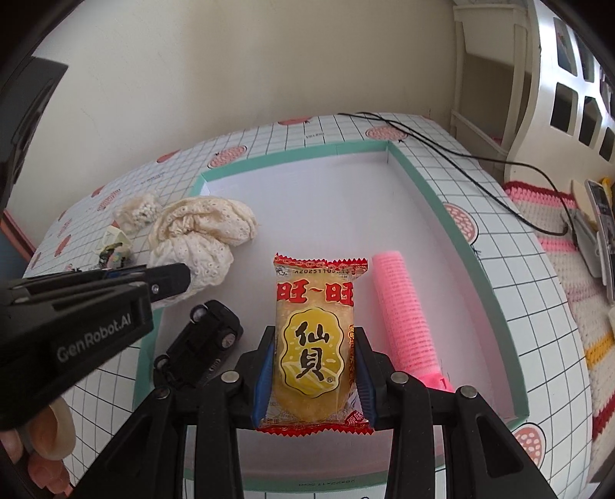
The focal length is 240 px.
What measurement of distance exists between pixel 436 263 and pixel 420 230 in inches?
1.42

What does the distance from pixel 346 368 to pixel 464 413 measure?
57mm

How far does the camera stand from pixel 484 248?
0.554 ft

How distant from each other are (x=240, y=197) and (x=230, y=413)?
229 mm

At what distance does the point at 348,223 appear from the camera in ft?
0.655

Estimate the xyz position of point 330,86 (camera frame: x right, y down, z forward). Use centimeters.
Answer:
(3.9, -37.8, 37.6)

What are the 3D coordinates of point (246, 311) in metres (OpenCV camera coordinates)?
(-0.046, 0.029, 0.163)

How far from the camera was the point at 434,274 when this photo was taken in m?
0.160

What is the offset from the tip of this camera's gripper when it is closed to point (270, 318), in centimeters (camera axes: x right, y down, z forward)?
(-2.9, -0.4, 2.9)

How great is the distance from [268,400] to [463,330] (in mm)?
129

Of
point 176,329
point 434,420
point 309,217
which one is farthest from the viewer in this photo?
point 309,217

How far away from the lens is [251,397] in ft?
0.230

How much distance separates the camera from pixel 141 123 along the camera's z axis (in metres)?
0.384

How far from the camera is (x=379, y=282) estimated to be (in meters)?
0.141

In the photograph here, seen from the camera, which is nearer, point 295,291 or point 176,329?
point 295,291

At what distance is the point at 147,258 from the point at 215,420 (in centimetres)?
23.5

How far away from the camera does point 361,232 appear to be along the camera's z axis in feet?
0.631

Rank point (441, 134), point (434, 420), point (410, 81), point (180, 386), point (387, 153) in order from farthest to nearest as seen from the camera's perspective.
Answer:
point (410, 81), point (441, 134), point (387, 153), point (180, 386), point (434, 420)

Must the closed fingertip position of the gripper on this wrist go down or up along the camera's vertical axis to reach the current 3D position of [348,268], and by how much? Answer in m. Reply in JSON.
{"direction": "up", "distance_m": 0.038}

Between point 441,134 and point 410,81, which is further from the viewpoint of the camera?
point 410,81

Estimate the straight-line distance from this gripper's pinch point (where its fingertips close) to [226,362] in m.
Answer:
0.063

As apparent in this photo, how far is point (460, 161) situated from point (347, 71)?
300 mm

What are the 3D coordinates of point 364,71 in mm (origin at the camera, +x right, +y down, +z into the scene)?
(106, -404, 343)

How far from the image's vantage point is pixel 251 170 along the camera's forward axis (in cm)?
25.3

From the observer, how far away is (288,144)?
0.322 meters

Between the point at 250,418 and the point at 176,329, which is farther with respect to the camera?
the point at 176,329

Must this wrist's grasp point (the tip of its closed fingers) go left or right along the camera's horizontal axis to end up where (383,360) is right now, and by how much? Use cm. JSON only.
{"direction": "right", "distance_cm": 2.8}
